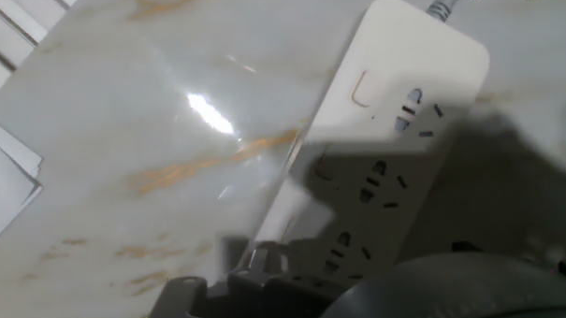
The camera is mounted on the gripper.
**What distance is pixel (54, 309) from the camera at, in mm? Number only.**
245

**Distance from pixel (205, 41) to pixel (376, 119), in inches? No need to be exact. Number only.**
4

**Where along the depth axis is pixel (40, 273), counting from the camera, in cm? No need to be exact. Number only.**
24

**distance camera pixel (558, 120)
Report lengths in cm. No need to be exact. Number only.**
26

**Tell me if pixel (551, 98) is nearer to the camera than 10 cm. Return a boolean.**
false

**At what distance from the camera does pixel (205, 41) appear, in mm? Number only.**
243

